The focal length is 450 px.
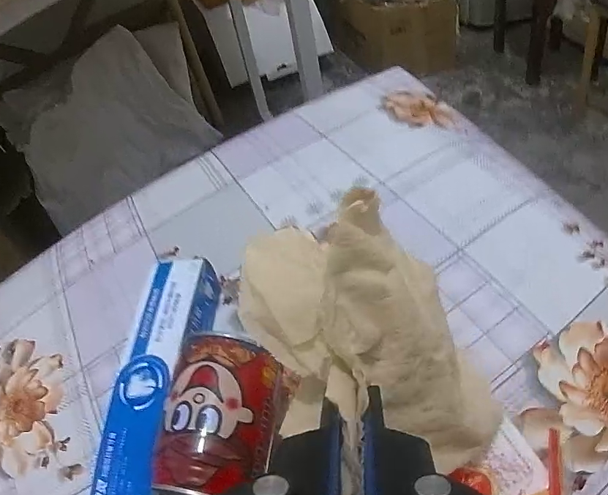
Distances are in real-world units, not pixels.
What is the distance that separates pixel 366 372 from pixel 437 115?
398 mm

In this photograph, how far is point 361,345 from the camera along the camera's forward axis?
4.31 inches

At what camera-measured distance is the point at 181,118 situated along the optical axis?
1.201 m

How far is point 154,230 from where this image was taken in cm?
40.7

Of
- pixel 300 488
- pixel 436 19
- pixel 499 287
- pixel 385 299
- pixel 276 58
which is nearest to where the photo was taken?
pixel 300 488

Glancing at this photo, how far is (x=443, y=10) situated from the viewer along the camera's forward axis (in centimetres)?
122.1

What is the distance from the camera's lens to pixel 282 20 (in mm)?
1388

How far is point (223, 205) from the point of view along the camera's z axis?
0.409 m

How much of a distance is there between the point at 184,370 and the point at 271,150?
0.274 metres

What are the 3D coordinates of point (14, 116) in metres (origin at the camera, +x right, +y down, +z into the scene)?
(-0.773, -0.363, 0.975)

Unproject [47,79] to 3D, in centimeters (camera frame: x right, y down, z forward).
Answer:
(-70.7, -47.0, 102.5)

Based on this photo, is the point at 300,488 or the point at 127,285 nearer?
the point at 300,488

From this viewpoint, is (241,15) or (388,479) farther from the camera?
(241,15)

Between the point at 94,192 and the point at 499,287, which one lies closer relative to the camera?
the point at 499,287

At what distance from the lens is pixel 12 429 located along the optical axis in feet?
0.977

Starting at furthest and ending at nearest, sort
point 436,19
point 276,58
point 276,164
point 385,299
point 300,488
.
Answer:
point 276,58, point 436,19, point 276,164, point 385,299, point 300,488

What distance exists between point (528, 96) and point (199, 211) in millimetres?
1240

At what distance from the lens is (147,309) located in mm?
304

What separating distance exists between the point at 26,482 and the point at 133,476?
13.3 centimetres

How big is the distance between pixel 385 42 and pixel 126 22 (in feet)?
2.649

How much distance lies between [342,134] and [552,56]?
1.438 meters

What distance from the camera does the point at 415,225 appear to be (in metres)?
0.347

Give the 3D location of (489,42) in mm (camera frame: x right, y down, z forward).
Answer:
(692, -816, 1515)
